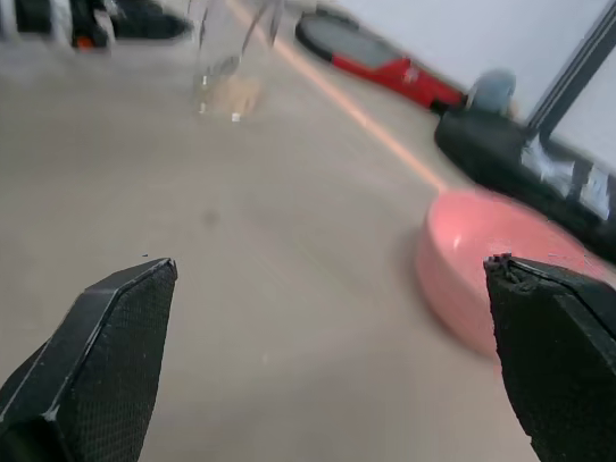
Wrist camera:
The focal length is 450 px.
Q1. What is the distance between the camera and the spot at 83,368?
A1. 5.9 cm

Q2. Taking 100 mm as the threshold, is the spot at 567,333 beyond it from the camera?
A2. No

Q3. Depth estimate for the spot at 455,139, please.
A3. 50.5 cm

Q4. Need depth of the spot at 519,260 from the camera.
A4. 9.3 cm

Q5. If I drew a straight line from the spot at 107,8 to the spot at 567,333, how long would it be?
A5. 40.6 cm

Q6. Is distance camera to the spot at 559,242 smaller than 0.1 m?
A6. No

